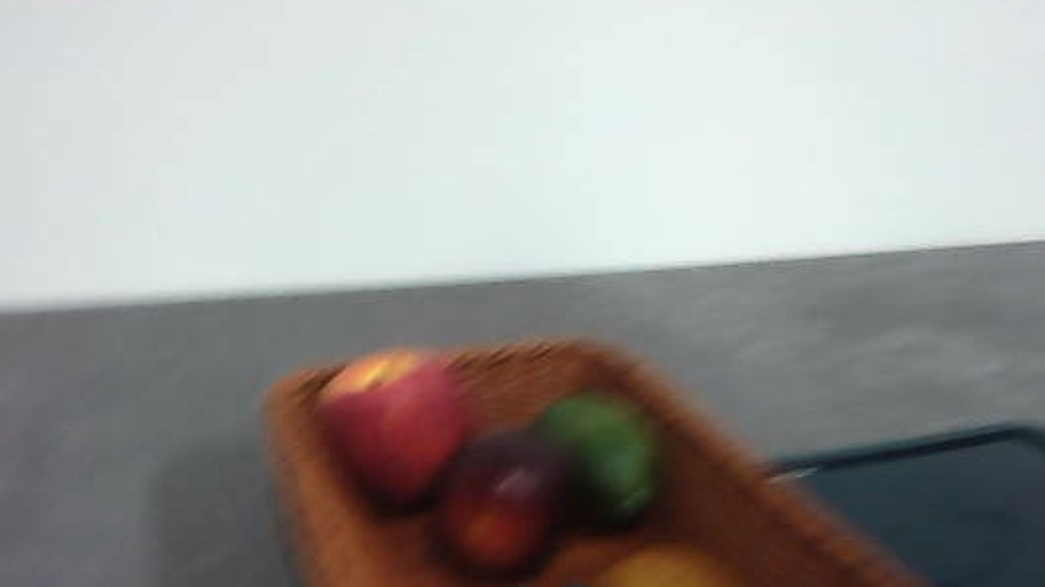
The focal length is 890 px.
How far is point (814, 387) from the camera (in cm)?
62.3
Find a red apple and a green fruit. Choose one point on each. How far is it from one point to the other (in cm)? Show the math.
Red apple: at (397, 417), depth ≈ 39.7 cm
Green fruit: at (605, 436), depth ≈ 40.9 cm
Difference in the image plane ≈ 9.4 cm
Depth difference = 40.9 - 39.7 = 1.2 cm
Distance = √(difference in the image plane² + depth difference²) = √(9.4² + 1.2²) = 9.5 cm
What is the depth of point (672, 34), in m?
0.750
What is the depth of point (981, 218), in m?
0.977
